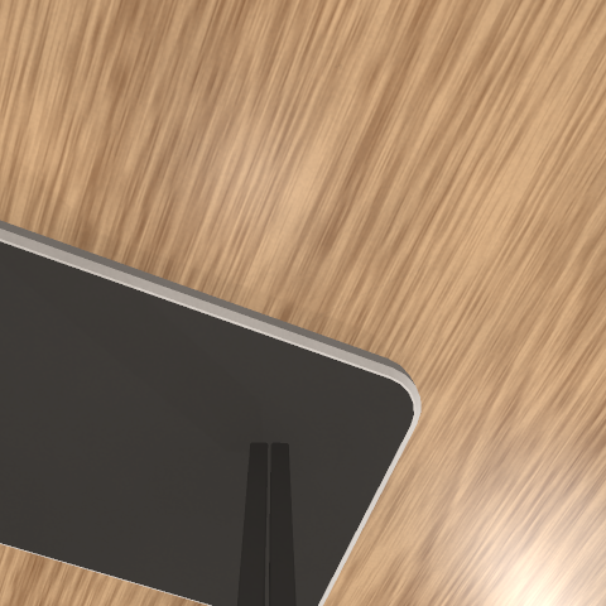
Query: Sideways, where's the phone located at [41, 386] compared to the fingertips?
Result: 1.9 inches to the left
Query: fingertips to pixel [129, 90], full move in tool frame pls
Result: 1.1 inches to the left, 2.9 inches up, 0.6 inches forward
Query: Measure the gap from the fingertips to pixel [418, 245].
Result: 2.2 inches
